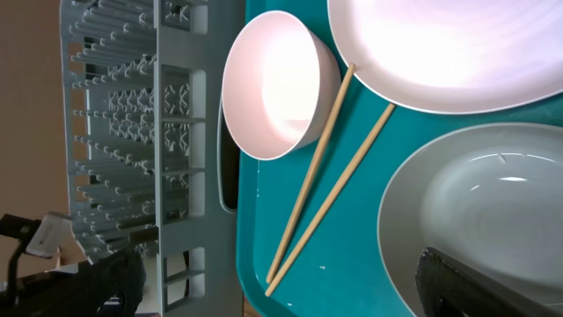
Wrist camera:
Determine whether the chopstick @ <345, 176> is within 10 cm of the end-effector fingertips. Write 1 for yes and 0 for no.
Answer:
0
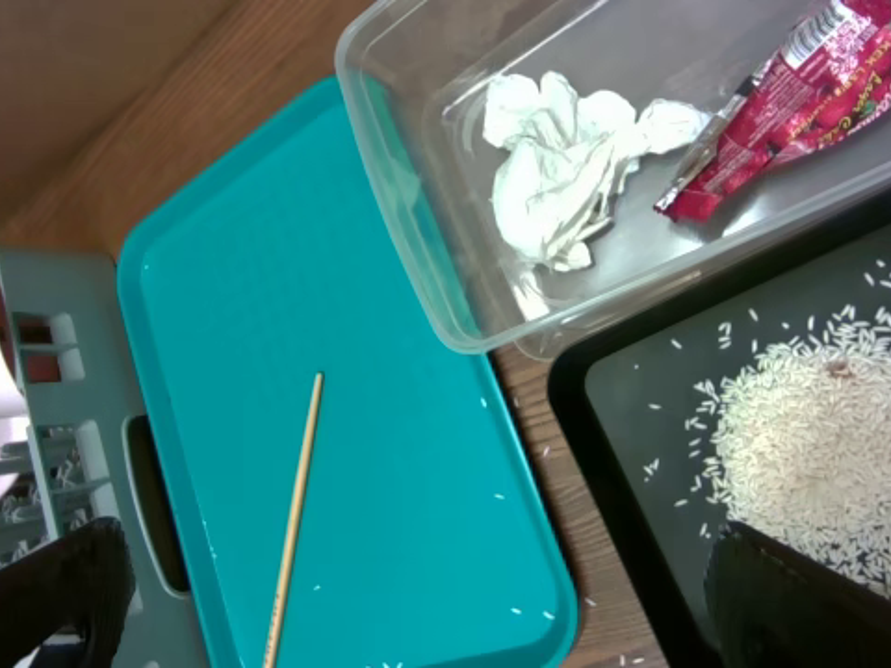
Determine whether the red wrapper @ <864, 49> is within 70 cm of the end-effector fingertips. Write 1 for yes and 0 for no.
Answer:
1
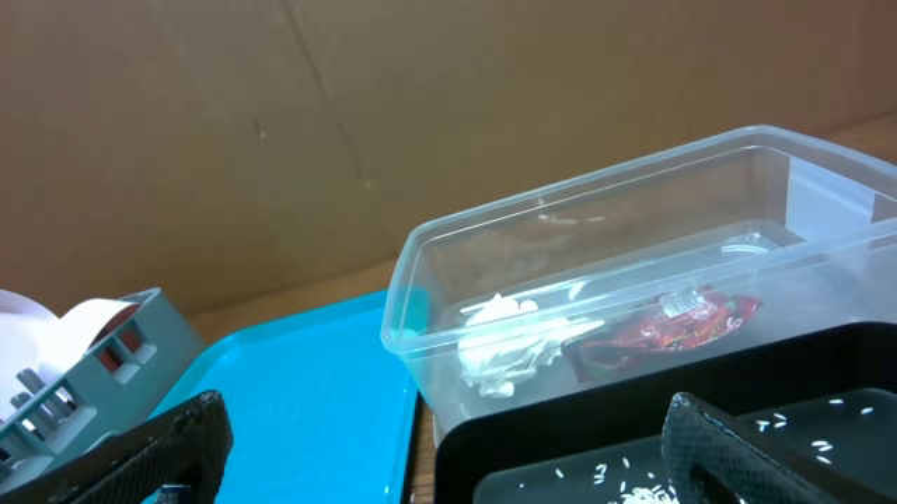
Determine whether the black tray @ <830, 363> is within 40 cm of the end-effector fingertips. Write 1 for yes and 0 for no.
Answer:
1
